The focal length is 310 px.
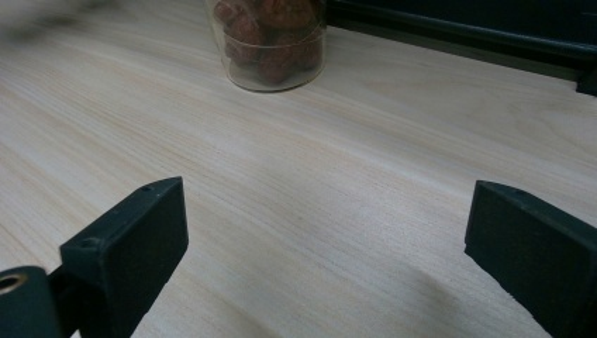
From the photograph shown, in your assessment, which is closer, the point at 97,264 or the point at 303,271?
the point at 97,264

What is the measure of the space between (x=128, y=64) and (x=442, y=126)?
0.208m

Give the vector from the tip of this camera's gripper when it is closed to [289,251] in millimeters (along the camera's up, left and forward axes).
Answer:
(-26, 12, 8)

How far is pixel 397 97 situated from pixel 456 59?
0.053m

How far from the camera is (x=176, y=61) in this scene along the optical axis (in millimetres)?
211

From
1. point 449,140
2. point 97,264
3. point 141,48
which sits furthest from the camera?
point 141,48

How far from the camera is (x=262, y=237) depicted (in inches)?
4.90

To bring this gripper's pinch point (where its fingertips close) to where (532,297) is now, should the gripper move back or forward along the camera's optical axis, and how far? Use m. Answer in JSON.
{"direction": "back", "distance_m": 0.044}

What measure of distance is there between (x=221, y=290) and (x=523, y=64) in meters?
0.203

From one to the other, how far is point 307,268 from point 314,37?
0.123m

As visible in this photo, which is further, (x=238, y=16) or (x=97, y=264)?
(x=238, y=16)

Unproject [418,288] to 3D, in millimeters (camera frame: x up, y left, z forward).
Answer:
(-42, -43, 108)

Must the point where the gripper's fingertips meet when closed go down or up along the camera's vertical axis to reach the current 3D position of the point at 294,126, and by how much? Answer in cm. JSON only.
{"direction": "up", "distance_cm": 2.9}

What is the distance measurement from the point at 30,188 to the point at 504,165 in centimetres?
22.6

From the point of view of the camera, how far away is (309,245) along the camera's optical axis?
121 millimetres

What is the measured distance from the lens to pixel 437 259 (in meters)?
0.113

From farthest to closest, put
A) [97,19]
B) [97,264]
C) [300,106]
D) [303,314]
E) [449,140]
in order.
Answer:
[97,19]
[300,106]
[449,140]
[303,314]
[97,264]

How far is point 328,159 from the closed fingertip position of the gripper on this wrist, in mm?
37

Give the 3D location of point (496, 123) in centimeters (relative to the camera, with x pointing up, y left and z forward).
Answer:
(2.3, -10.0, 15.3)

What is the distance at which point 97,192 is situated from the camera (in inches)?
5.72

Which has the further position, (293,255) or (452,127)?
(452,127)

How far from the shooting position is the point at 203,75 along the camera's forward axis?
198mm

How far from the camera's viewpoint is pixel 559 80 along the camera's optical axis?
0.168 metres

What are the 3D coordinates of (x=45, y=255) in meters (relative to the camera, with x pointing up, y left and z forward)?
(-0.036, 0.105, 0.127)

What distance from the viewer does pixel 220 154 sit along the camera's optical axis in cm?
15.5

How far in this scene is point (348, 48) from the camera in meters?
0.204

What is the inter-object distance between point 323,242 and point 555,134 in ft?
0.410
